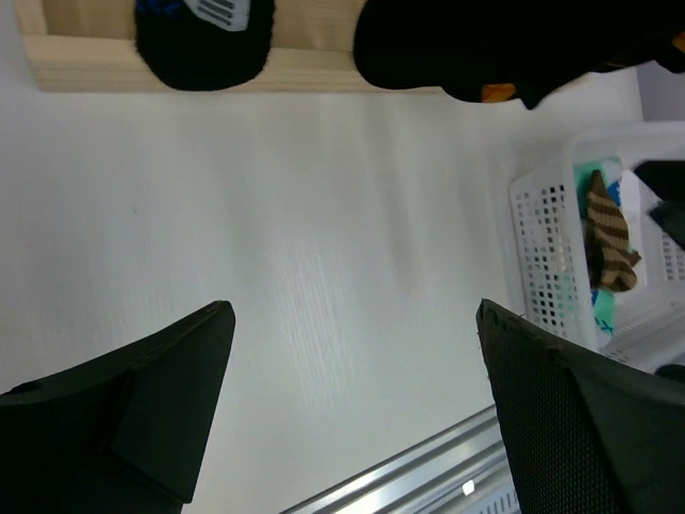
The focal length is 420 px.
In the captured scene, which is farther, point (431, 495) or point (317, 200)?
point (431, 495)

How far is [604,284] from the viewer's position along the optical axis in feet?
1.549

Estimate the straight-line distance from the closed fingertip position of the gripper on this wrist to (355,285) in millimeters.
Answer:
251

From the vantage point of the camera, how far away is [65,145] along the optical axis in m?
0.293

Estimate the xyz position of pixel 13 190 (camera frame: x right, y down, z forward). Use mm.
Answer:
(-225, -45, 278)

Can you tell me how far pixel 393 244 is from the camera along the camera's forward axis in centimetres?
42.1

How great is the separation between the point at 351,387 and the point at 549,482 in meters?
0.311

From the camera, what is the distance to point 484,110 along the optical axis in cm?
49.0

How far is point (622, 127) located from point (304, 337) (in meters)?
0.396

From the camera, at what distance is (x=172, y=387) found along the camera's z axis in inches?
4.03

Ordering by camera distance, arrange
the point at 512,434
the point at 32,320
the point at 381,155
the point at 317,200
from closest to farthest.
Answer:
1. the point at 512,434
2. the point at 32,320
3. the point at 317,200
4. the point at 381,155

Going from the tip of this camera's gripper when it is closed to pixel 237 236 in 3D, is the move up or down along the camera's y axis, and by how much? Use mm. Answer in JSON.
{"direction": "up", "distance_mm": 37}

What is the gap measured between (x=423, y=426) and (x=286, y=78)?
0.358 meters

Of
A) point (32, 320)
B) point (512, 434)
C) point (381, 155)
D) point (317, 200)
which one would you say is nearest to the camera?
point (512, 434)

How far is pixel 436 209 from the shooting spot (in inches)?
17.71

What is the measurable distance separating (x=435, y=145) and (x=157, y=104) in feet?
0.901

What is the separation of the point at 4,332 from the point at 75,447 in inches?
10.81

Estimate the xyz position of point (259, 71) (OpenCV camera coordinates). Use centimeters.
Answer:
(-6.6, -13.8, 30.9)

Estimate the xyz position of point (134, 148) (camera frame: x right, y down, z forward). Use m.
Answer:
(-0.161, -0.083, 0.313)

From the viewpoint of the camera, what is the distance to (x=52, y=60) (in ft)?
0.824

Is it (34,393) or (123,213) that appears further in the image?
(123,213)

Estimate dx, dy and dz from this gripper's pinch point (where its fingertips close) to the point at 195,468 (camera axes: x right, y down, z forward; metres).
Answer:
(-0.044, 0.040, -0.032)

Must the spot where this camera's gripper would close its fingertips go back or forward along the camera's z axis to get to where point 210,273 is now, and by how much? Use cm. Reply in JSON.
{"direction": "forward", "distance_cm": 18.7}

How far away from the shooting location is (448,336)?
0.452m

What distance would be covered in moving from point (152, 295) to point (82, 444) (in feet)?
0.876

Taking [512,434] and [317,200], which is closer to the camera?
[512,434]

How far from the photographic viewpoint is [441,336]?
44.7cm
